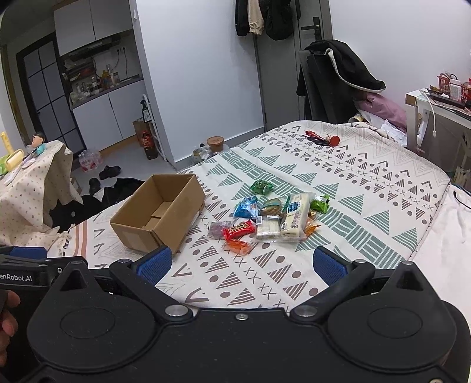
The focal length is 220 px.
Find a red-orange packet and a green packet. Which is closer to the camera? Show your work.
Red-orange packet: pixel (246, 228), depth ~ 47.9 cm
Green packet: pixel (260, 186), depth ~ 58.9 cm
Depths: 47.9 < 58.9
Answer: red-orange packet
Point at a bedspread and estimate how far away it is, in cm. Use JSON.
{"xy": [385, 192], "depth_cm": 50.1}
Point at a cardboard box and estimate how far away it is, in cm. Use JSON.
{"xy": [172, 214], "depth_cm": 45.7}
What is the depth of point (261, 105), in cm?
194.1
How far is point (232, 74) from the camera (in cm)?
163.3
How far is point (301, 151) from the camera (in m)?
0.748
